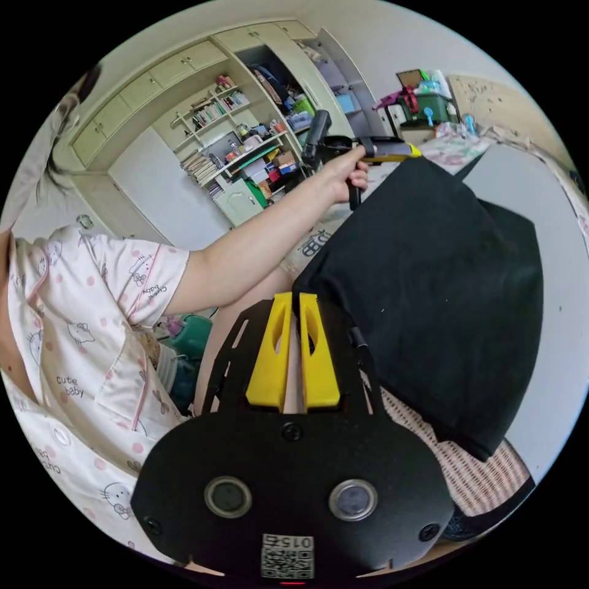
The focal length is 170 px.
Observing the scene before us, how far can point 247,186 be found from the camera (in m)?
2.499

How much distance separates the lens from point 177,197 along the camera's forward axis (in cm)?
268.4

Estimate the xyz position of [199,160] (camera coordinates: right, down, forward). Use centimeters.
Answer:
(-150.9, -218.4, 192.7)

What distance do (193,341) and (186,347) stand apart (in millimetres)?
95

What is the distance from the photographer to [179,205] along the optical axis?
279.4 centimetres

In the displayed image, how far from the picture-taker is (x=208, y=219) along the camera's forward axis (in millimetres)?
3189

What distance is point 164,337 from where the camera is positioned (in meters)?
1.379

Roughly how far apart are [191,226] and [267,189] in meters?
1.820

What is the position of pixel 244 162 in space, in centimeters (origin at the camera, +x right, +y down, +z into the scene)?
(-86.0, -231.5, 229.4)

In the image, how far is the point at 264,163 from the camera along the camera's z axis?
257.2cm

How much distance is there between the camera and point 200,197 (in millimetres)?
2868

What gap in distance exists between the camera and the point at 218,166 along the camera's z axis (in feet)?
7.171

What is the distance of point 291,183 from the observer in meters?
2.814

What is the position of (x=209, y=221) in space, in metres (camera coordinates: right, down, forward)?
(-1.841, -1.694, 3.219)
